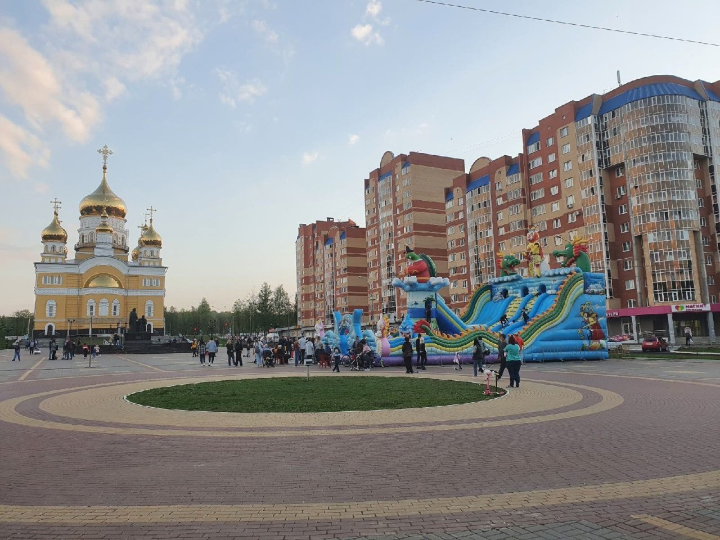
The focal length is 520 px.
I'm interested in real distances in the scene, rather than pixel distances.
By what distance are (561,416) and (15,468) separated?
9813 mm

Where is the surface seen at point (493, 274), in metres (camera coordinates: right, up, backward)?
(18.32, -0.66, -71.06)

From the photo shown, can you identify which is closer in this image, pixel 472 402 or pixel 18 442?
pixel 18 442

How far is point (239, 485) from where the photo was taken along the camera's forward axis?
21.2 feet

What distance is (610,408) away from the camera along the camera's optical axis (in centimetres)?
1190

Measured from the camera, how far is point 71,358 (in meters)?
42.6

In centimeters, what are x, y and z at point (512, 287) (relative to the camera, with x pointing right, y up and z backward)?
(1077, -121, -3669)

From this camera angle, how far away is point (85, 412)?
12.5 meters

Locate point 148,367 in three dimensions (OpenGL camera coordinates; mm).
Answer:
(-12667, -5804, -31000)

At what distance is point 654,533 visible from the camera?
480 cm

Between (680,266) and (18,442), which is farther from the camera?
(680,266)

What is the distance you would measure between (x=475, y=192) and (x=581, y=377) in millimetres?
57731

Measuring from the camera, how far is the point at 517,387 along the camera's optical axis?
16.1 meters

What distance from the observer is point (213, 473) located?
7.04 m

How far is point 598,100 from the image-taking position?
2379 inches

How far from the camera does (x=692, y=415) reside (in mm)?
10617

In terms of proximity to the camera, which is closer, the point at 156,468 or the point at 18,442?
the point at 156,468

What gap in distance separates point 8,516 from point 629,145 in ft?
206

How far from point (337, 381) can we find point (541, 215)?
5305 centimetres

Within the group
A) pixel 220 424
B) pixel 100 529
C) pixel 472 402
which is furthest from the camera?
pixel 472 402

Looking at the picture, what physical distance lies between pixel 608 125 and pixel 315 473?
62463 mm

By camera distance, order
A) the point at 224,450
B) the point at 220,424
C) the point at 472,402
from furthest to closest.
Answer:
the point at 472,402, the point at 220,424, the point at 224,450

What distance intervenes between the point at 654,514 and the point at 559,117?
215 ft
